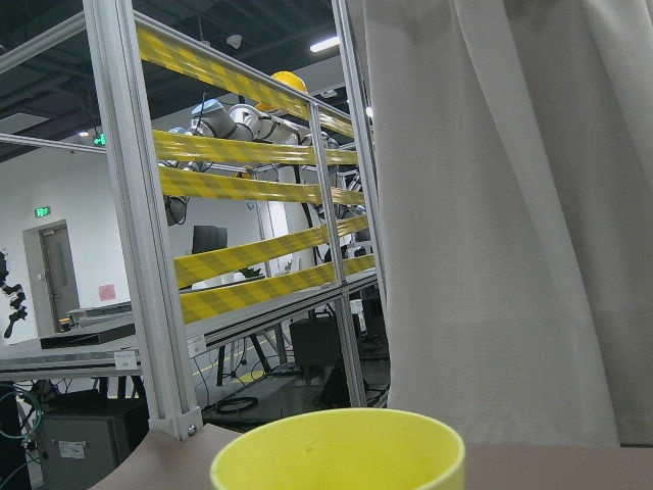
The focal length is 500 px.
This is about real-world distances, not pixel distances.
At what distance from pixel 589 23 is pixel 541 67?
0.229ft

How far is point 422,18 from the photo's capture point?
0.657m

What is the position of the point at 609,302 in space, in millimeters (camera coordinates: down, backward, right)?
(70, -596, 296)

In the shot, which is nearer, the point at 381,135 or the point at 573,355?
the point at 573,355

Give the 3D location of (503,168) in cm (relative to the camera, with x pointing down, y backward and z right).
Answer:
(-9.4, -61.9, 17.4)

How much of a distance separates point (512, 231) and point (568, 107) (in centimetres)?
16.4

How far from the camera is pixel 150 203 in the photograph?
654 mm

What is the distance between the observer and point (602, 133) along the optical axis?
59.1 centimetres

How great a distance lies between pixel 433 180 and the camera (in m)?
0.651

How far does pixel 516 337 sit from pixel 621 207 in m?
0.198

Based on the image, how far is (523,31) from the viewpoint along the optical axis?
61.8 cm

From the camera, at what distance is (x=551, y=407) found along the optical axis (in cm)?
60.4

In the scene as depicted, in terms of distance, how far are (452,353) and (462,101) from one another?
32.5 centimetres

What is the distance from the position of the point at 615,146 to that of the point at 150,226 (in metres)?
0.583

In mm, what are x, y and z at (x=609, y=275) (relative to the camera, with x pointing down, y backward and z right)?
(36, -594, 295)

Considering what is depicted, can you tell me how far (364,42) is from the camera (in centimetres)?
70.7

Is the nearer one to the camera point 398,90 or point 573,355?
point 573,355

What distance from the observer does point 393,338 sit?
66.7 cm

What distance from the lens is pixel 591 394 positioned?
22.73 inches

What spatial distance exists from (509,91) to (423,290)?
26.9 centimetres
